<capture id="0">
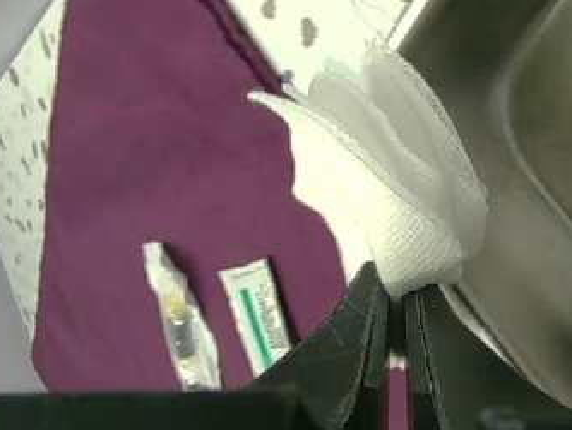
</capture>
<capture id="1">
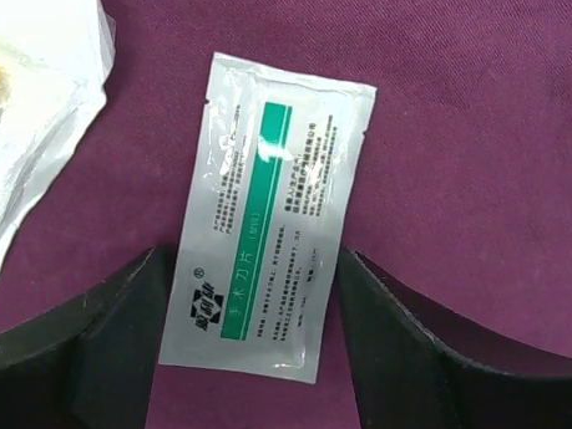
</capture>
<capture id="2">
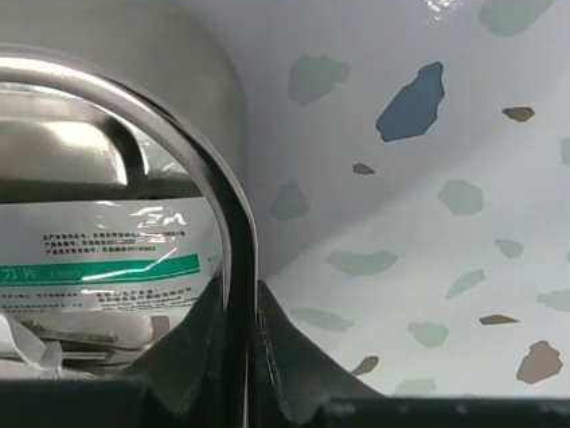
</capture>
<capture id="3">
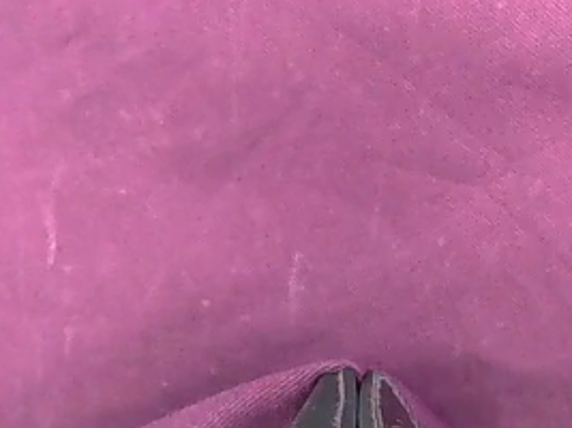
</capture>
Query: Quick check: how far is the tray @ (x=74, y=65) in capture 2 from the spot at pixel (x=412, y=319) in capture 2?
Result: Just about 120 millimetres.
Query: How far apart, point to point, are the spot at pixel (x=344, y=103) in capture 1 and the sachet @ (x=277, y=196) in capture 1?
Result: They're about 33 millimetres apart.
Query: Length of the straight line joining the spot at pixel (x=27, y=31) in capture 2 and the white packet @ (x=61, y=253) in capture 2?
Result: approx 59 millimetres
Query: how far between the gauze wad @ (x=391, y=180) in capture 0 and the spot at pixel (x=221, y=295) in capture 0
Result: They're about 234 millimetres apart.
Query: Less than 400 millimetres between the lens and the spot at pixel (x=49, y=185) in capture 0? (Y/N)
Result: N
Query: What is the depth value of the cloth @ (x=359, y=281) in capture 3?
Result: Depth: 180 millimetres.
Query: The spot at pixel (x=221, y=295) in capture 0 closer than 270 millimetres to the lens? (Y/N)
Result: N
